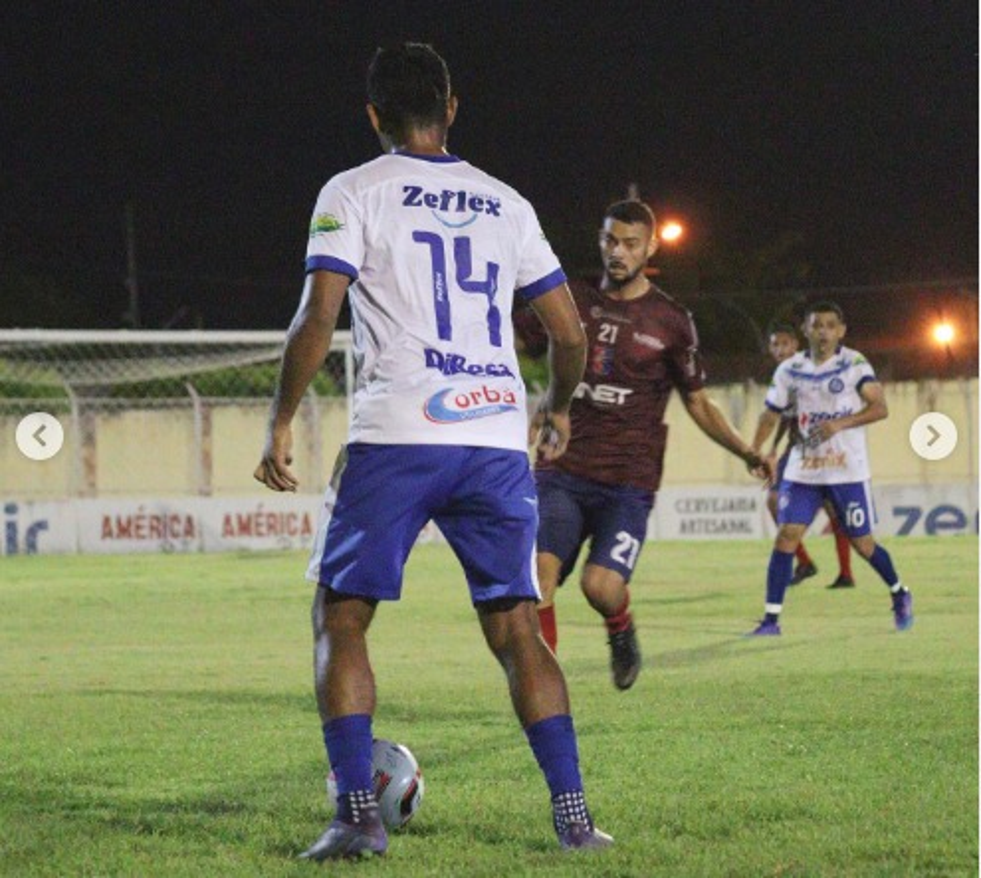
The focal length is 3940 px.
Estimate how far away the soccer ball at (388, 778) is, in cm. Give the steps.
Edge pixels: (331, 771), (416, 812)
Actual size ~ 27.6 cm
Size in the image = sqrt((416 - 331)**2 + (812 - 771)**2) = 94 px
Depth = focal length * actual size / size in the image = 3940 * 27.6 / 94 = 1156.9 cm
